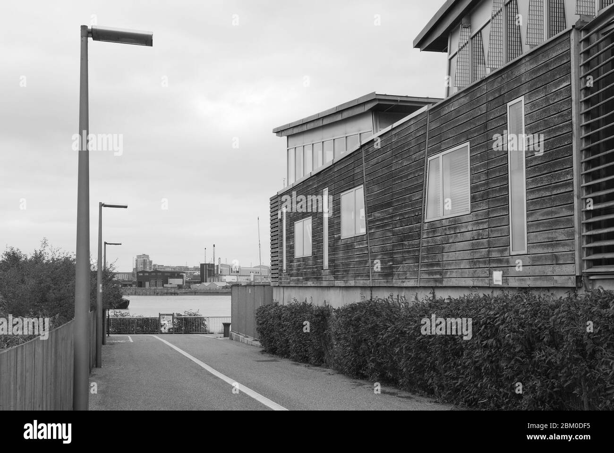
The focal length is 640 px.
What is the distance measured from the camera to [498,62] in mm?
14969

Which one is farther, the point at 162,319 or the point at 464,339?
the point at 162,319

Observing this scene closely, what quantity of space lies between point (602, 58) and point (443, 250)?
5.61m

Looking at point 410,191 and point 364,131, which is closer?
point 410,191

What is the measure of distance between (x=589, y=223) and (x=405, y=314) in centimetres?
507

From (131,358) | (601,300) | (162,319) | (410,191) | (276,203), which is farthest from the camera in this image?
(162,319)

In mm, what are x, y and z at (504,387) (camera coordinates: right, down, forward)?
(2982, 2434, 9625)

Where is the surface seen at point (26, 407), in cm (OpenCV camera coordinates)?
(-261, 169, 595)

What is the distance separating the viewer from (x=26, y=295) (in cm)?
2358

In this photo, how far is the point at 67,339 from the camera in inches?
359

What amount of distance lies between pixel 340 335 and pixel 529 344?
28.1ft

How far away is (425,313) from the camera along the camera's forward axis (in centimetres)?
1267

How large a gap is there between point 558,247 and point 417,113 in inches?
258

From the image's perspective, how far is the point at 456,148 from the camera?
534 inches

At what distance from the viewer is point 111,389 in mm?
15438

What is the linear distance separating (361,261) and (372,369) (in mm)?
4433

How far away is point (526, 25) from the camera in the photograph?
13.8m

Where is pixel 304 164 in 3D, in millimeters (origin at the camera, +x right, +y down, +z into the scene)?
(-99, -2897, 29750)

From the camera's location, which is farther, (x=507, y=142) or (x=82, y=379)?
(x=507, y=142)

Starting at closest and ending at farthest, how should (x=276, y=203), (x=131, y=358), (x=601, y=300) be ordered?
(x=601, y=300) → (x=131, y=358) → (x=276, y=203)

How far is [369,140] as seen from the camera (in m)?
18.8

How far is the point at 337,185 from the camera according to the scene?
21.4 m

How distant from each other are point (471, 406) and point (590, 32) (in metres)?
6.21
